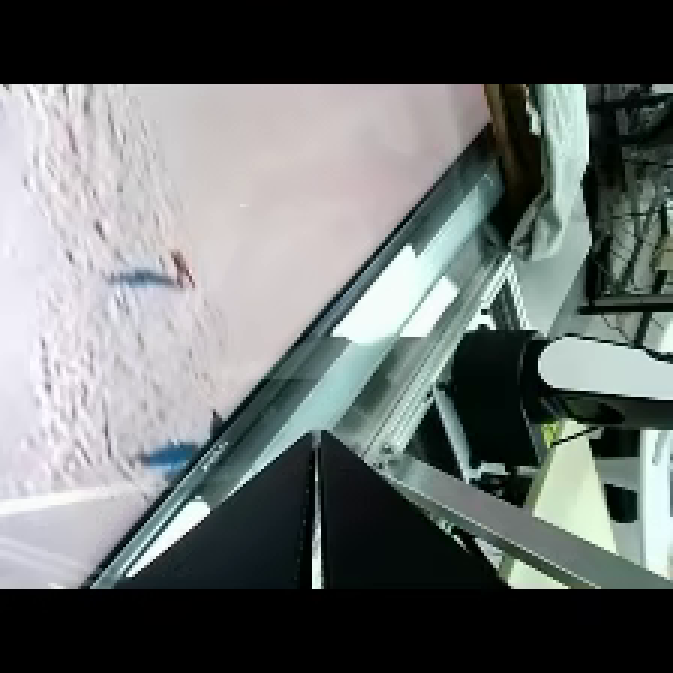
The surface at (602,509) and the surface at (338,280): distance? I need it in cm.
Best guess: 68.2 centimetres.
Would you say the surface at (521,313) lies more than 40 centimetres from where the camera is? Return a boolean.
true
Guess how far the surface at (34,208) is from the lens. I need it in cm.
Depth: 38.7 centimetres.
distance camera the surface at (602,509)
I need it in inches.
Roughly 42.4 inches.
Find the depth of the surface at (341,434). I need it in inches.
It's roughly 23.7 inches from the lens.
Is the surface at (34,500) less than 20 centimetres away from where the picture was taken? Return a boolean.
false
